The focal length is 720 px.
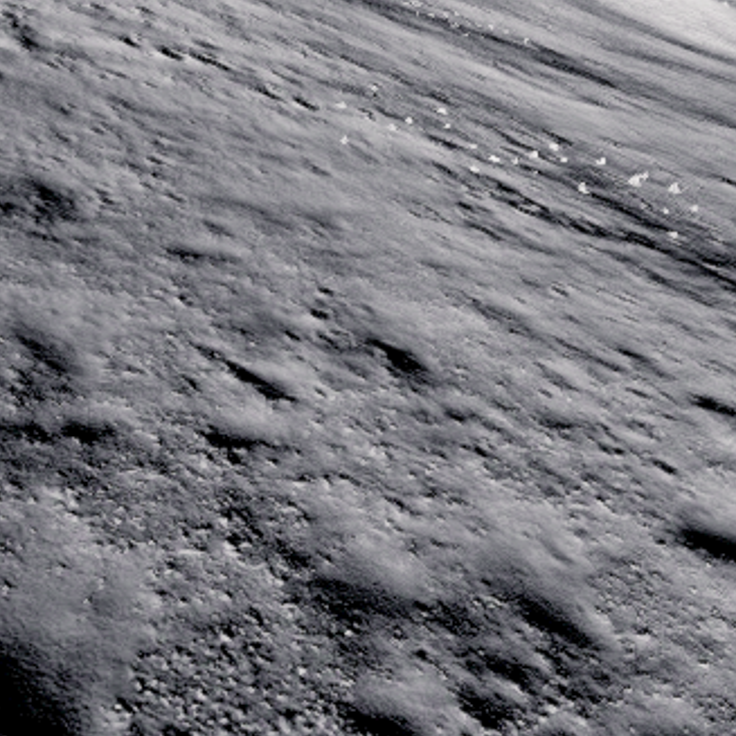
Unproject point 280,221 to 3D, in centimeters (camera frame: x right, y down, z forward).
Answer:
(-147, -255, 1233)

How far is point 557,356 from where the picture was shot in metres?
10.6

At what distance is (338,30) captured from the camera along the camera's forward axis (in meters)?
27.3

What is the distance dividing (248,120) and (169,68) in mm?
3438

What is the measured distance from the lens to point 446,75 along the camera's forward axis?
25.6m

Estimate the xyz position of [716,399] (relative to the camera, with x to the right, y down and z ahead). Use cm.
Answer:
(534, 46, 1063)

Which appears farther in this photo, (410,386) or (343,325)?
(343,325)

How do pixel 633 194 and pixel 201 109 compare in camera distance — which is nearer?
pixel 201 109

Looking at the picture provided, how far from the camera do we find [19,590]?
5.78 metres

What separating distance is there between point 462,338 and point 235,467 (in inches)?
170

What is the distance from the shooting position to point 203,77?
18.1 metres

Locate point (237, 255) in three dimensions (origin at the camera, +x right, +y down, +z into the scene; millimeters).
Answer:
(-1936, -1753, 11016)

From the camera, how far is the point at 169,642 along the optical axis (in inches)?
224

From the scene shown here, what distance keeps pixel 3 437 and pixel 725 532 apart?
7.63 meters

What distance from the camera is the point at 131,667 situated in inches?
216

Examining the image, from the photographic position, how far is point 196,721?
5267 millimetres

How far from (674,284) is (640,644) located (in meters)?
9.31

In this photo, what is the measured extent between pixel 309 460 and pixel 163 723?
2.94 meters

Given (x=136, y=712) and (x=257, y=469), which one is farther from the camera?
(x=257, y=469)

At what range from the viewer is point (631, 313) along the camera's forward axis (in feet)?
40.8

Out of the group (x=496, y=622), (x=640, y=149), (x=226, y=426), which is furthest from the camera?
(x=640, y=149)

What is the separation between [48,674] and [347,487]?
3.02 meters

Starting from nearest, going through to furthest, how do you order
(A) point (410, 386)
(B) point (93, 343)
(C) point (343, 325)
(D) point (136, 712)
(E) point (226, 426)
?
(D) point (136, 712)
(E) point (226, 426)
(B) point (93, 343)
(A) point (410, 386)
(C) point (343, 325)
